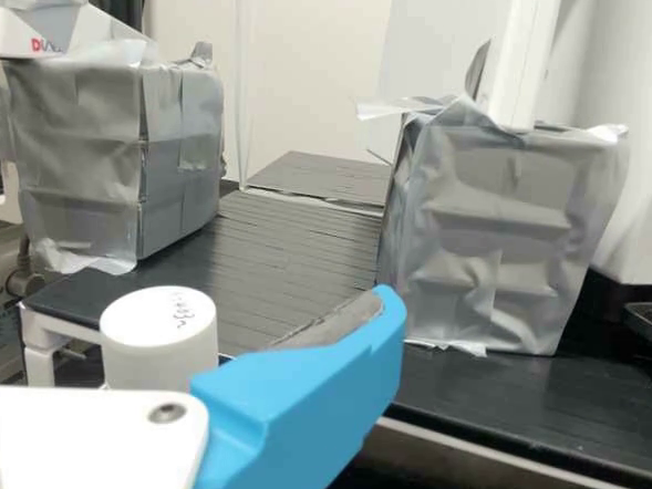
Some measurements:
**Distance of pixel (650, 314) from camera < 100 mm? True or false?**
false

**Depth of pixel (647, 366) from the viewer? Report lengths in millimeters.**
257 mm

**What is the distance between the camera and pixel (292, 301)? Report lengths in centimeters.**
28.0 cm

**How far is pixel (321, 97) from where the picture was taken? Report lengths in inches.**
43.2 in

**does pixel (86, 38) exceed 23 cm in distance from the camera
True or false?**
true

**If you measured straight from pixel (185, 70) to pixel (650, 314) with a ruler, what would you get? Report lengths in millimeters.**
293 mm

